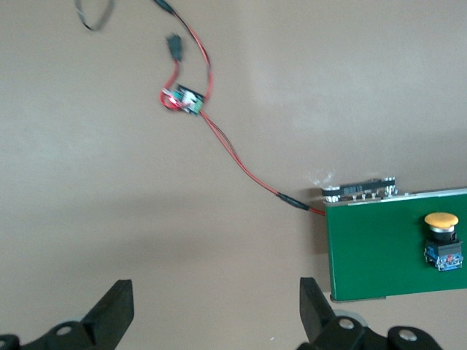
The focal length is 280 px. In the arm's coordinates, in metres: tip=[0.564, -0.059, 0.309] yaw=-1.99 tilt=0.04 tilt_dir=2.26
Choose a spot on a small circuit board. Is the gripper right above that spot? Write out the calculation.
Small circuit board: at (183, 98)
Spot straight below the gripper: (233, 191)
Gap right in the image ≈ -0.076 m
Gap up in the image ≈ 0.156 m
Image right, in the arm's axes = (cos(yaw), sin(yaw)) = (cos(-1.99), sin(-1.99)) = (-0.407, -0.913)
Image up, in the arm's axes = (-sin(yaw), cos(yaw)) = (0.913, -0.407)
Move = gap right × image right + gap up × image up = -0.076 × (-0.407, -0.913) + 0.156 × (0.913, -0.407) = (0.173, 0.006) m
New position = tip + move = (0.564, -0.059) + (0.173, 0.006) = (0.737, -0.053) m
Length of the move = √(0.173² + 0.006²) = 0.173 m
Lined up (within 0.02 m)? 0.173 ≥ 0.02, so no
